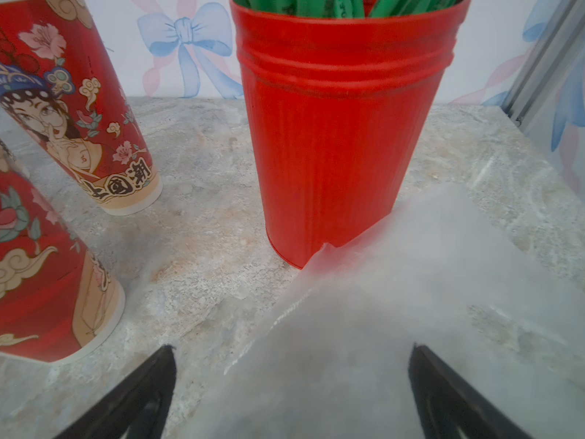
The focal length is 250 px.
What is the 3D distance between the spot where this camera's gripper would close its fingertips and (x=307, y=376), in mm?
70

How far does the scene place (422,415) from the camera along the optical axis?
86mm

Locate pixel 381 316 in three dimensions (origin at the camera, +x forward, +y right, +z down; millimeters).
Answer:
(172, 63, 64)

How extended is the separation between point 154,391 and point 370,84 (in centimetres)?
12.9

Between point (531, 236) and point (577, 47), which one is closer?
point (531, 236)

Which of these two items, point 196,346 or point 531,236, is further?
point 531,236

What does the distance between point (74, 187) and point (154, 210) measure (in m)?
0.112

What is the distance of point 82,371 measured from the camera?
162 mm

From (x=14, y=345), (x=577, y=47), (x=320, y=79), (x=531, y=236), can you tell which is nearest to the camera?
(x=320, y=79)

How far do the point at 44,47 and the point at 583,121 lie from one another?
50.9cm

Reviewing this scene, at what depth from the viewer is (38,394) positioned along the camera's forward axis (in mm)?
155

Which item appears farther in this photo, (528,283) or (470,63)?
(470,63)

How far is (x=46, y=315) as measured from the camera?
135 millimetres

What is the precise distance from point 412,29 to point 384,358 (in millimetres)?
162

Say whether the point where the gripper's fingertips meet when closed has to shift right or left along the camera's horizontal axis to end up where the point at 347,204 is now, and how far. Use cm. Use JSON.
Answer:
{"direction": "right", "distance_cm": 3.0}

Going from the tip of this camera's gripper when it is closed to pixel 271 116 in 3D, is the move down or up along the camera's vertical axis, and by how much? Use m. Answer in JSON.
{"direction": "up", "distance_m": 0.097}

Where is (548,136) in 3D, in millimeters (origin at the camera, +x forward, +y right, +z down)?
(326, 349, -105)

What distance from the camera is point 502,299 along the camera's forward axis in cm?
17.6

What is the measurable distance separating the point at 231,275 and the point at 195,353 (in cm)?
5.5

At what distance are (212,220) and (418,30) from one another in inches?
7.91

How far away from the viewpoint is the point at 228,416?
0.465 ft

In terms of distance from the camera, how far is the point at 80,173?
0.205 m

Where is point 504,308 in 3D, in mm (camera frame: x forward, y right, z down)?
(172, 152, 60)

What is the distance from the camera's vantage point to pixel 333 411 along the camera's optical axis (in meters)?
0.141

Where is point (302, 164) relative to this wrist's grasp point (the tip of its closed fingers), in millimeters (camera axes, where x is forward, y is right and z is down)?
(34, 2, -77)

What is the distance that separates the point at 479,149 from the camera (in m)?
0.286

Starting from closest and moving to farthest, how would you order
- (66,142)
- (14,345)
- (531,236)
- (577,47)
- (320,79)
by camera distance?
(320,79), (14,345), (66,142), (531,236), (577,47)
